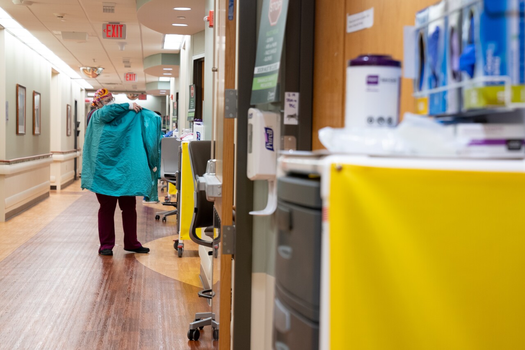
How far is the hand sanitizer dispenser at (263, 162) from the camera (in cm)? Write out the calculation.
Edge pixels: (264, 111), (262, 215)
Physical span ≈ 37.2 cm
Span in pixels = √((264 - 262)² + (215 - 111)²) = 104 px
Focal length ≈ 520 px
Depth = focal length · physical span / span in pixels = 520 · 37.2 / 104 = 186.0 cm
